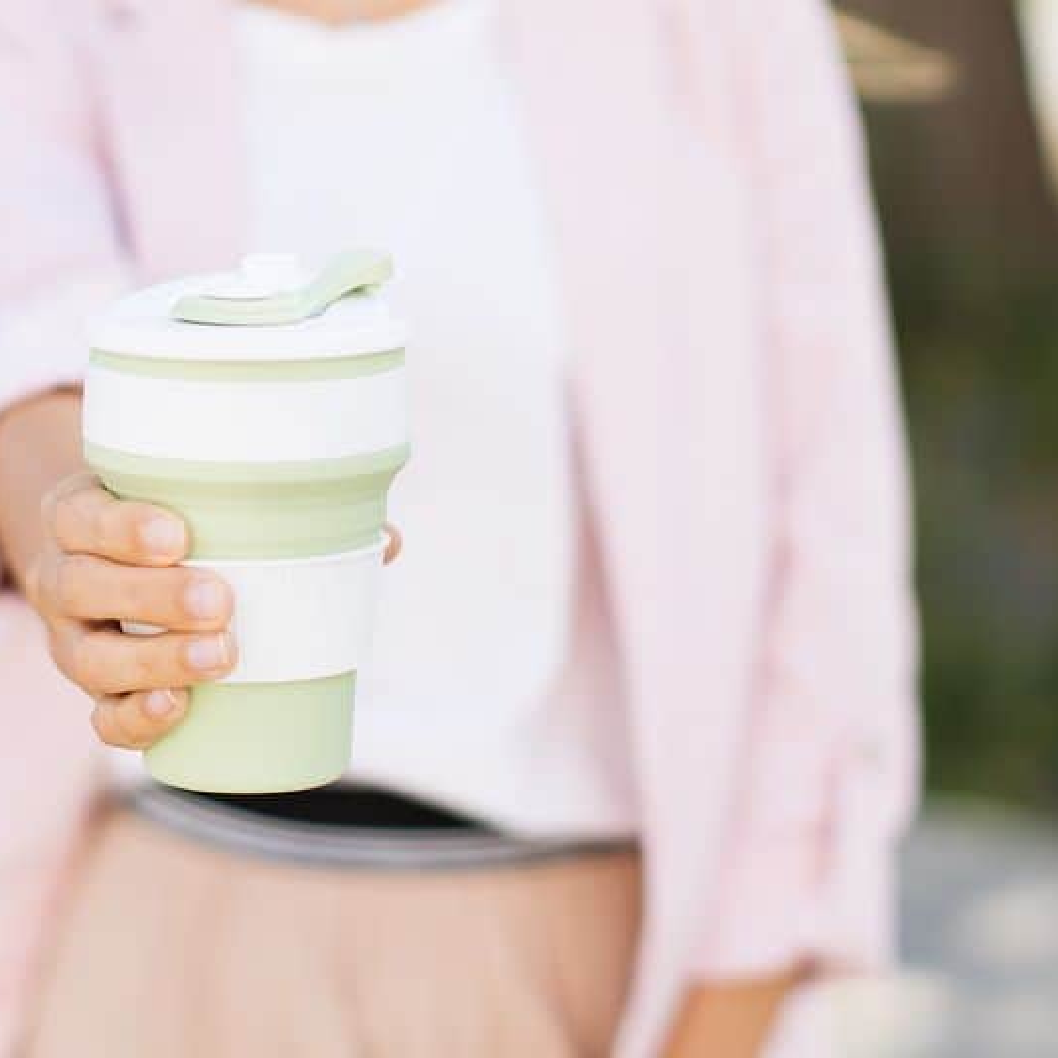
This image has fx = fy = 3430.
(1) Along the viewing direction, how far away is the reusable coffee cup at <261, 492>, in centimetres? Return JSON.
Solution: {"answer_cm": 93.6}
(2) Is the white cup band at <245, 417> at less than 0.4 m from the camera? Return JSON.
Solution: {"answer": false}
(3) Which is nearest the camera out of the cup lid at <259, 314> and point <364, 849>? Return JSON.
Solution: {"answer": "cup lid at <259, 314>"}
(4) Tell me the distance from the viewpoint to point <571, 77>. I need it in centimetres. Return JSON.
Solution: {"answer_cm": 118.7}
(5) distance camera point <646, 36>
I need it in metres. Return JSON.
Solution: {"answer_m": 1.201}
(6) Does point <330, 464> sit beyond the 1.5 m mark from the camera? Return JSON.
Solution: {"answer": false}
